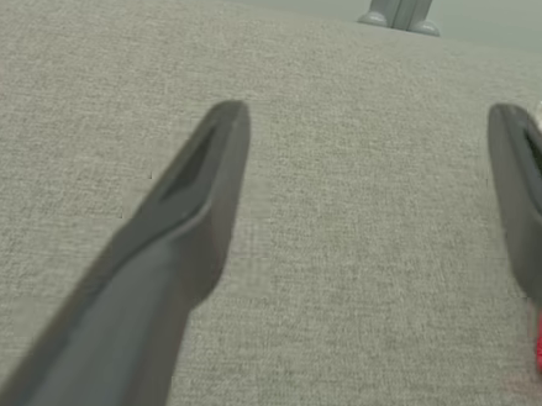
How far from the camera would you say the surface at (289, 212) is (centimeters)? Estimated at 25.5 cm.
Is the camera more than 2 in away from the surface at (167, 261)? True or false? True
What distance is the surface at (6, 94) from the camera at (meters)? It's about 0.283 m away.
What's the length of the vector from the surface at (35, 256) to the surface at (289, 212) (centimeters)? Somewhere around 9.5 cm.
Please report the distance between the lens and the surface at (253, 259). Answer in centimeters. 23.7 cm, roughly.
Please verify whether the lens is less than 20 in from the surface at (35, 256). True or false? True
